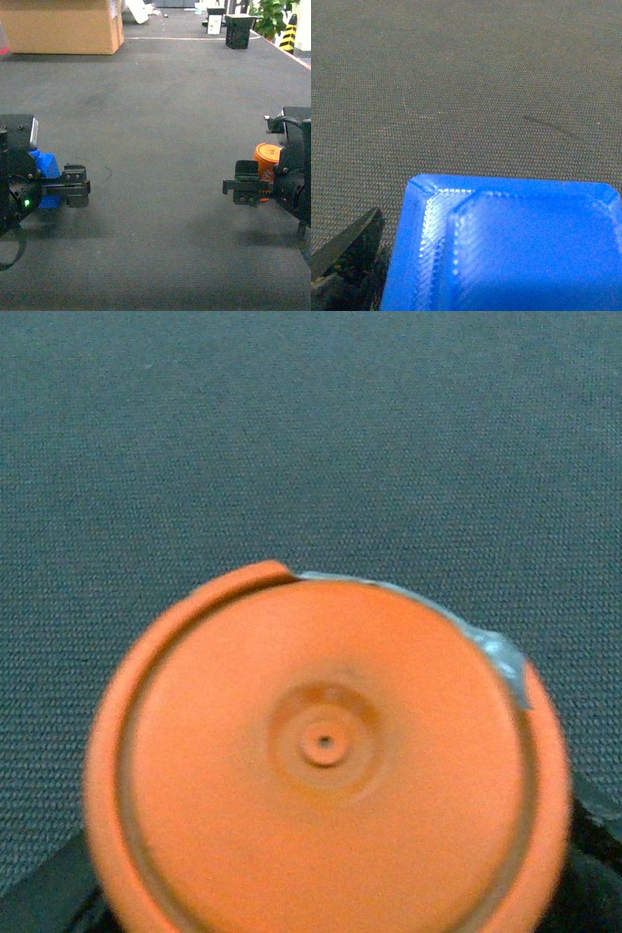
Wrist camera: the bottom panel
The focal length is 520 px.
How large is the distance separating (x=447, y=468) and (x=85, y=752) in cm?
15.1

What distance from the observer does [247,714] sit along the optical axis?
0.207 ft

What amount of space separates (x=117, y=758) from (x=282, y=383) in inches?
8.03

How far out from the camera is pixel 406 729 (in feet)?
0.207

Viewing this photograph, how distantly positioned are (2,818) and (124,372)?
0.648ft

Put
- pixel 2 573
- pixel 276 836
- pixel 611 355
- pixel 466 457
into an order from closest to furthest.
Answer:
pixel 276 836, pixel 2 573, pixel 466 457, pixel 611 355

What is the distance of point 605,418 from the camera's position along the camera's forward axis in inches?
8.23

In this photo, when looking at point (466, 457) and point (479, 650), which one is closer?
point (479, 650)

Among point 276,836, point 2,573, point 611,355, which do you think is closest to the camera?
point 276,836

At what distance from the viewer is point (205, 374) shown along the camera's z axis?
0.232 m

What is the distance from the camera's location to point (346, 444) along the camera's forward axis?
0.199 metres

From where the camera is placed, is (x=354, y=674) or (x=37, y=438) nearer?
(x=354, y=674)

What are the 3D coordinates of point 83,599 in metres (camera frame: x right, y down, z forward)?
(-0.070, -0.007, 0.157)

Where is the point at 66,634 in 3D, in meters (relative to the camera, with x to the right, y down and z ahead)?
(-0.072, 0.004, 0.150)

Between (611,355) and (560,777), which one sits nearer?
(560,777)

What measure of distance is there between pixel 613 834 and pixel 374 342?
0.783 ft

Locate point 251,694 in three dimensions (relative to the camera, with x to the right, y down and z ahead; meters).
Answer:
(-0.007, 0.009, 0.064)

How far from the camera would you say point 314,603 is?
6.8cm

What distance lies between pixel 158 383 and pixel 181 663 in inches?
8.04

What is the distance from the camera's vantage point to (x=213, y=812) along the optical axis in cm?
6.0

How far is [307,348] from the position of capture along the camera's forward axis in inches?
9.63

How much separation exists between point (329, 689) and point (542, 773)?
2.8cm

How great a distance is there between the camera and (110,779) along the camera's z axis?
2.37 inches
